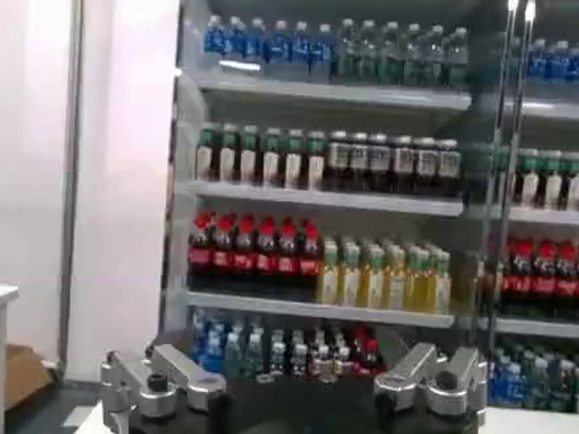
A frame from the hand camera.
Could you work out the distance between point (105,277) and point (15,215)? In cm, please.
52.3 centimetres

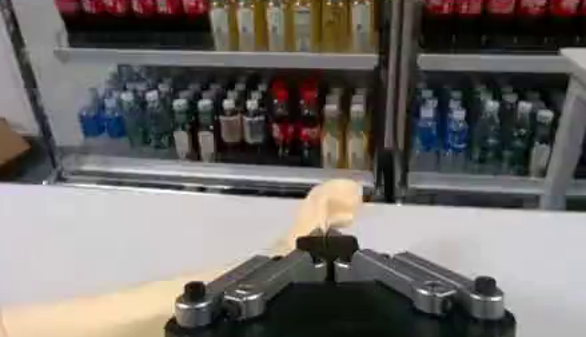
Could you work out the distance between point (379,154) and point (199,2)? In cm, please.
60.9 centimetres

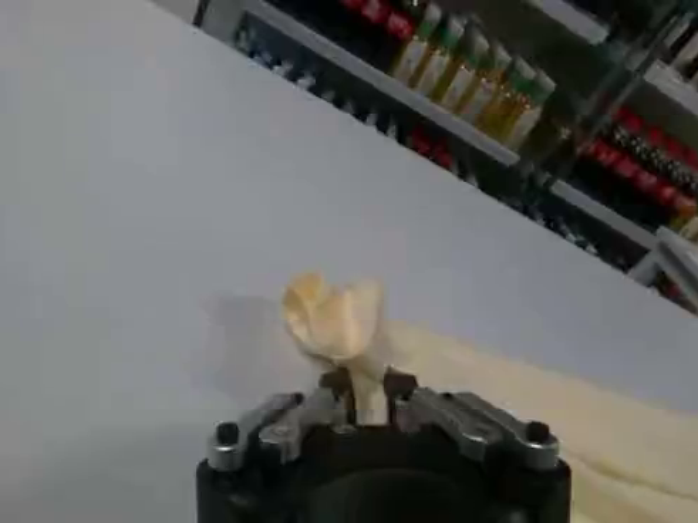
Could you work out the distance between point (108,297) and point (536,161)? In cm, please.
126.6 centimetres

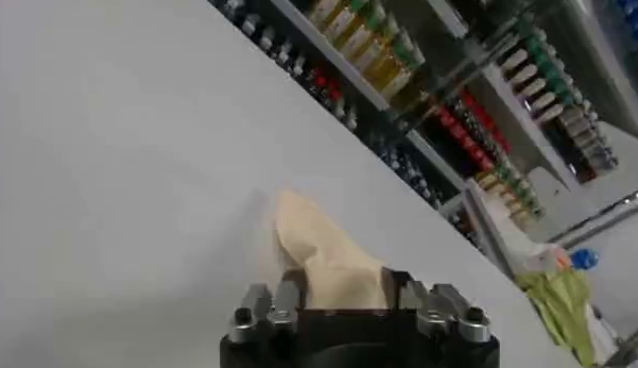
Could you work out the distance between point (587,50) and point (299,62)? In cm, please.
113.1 centimetres

